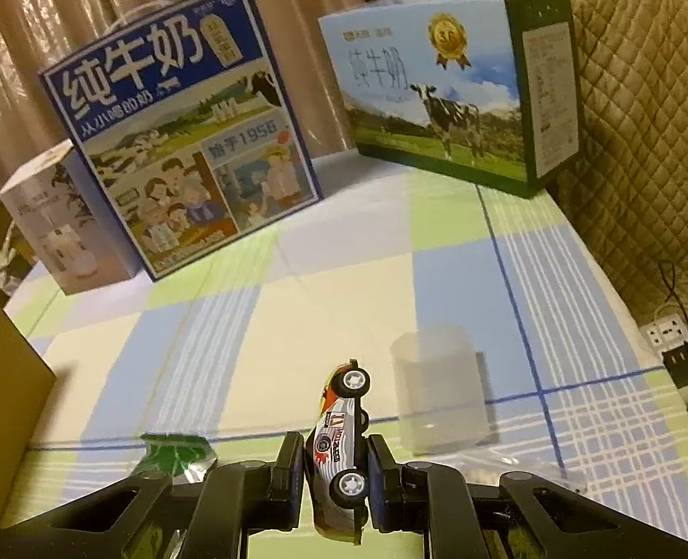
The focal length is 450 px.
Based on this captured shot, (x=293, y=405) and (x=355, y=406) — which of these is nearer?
(x=355, y=406)

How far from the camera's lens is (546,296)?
32.4cm

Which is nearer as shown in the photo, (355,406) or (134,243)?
(355,406)

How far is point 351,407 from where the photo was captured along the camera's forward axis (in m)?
0.13

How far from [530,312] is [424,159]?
0.27m

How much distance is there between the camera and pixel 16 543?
0.05m

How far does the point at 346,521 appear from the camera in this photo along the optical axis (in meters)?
0.11

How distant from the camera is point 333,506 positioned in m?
0.11

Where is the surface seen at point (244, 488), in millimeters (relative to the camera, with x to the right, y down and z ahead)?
(-20, 41, 82)

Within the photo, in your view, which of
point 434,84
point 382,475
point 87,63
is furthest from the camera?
point 434,84

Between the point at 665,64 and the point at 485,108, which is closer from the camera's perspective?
the point at 485,108

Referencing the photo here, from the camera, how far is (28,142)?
143.0cm

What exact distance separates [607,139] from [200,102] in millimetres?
509

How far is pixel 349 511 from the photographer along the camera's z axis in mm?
106

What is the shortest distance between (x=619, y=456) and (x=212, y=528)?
0.24m

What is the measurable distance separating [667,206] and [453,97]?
423 millimetres

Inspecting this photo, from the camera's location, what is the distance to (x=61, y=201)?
45.8 centimetres

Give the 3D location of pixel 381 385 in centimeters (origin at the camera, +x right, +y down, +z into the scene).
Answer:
(2.6, 7.1, 30.2)

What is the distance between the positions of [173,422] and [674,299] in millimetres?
782

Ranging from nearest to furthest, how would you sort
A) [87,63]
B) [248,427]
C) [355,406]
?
1. [355,406]
2. [248,427]
3. [87,63]

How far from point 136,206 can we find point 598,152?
0.58 meters

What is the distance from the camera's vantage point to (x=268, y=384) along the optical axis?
1.088ft

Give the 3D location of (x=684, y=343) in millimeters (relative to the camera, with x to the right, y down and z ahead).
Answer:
(462, 69, 488)
